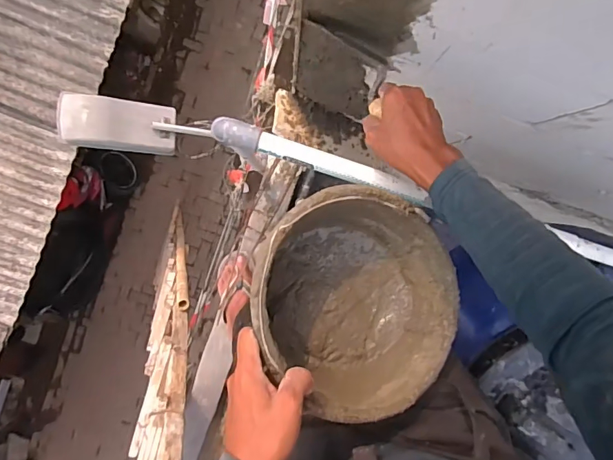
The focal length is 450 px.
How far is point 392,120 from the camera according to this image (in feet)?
1.627

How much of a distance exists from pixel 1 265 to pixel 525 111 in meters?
2.197

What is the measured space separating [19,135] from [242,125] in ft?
6.216

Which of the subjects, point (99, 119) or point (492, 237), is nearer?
point (492, 237)

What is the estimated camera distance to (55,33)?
1971mm

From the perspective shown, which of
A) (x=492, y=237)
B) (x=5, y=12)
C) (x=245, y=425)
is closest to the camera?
(x=245, y=425)

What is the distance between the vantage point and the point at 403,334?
1.901 feet

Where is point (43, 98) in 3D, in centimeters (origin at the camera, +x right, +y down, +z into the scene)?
(-117.0, -58.3, 199.9)

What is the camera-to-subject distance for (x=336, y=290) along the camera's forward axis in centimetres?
58.4

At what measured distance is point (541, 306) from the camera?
16.18 inches

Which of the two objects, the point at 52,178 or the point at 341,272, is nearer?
the point at 341,272

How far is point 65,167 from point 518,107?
76.61 inches

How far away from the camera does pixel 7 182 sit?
2.048 metres

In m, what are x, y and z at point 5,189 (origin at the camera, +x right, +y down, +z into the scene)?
(-1.368, -0.183, 2.048)

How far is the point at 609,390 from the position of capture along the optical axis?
0.322 m

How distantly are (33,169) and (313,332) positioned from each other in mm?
1958

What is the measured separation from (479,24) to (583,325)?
32.5 centimetres

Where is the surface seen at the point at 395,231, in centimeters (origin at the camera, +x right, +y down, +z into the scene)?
(11.1, 0.2, 56.2)

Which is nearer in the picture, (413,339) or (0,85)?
(413,339)

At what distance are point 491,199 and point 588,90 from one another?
0.233m

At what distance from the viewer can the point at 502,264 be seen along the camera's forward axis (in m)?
0.433

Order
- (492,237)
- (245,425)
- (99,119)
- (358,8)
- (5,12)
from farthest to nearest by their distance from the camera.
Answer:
(5,12), (99,119), (358,8), (492,237), (245,425)

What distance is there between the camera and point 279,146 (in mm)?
586
